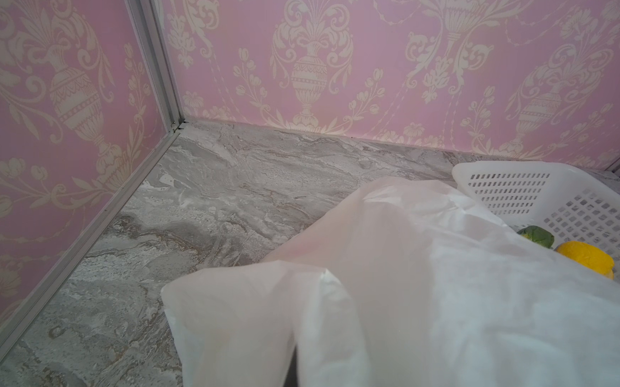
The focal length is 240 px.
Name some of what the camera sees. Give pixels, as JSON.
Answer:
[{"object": "film", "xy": [420, 301]}]

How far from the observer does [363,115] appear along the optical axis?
60.0 centimetres

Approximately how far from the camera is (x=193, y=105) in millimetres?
607

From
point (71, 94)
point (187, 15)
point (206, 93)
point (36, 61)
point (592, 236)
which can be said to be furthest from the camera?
point (206, 93)

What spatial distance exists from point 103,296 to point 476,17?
73.8 cm

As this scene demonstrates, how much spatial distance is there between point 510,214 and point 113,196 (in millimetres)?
754

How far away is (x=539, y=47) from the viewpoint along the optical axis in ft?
1.596

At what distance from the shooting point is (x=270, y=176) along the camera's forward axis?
1.550ft

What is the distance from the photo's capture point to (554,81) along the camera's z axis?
0.528 meters

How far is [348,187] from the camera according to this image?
1.565 feet

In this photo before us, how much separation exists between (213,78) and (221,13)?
12.6cm

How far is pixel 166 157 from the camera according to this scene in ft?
1.568

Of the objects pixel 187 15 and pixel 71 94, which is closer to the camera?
pixel 71 94

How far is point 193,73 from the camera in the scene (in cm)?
55.8

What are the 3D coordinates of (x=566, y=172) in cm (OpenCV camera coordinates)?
(45.8, -3.5, 41.7)

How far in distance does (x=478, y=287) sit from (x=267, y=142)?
51.7cm

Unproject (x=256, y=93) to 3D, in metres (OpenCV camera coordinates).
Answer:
(-0.127, -0.223, 0.580)

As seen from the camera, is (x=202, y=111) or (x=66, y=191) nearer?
(x=66, y=191)
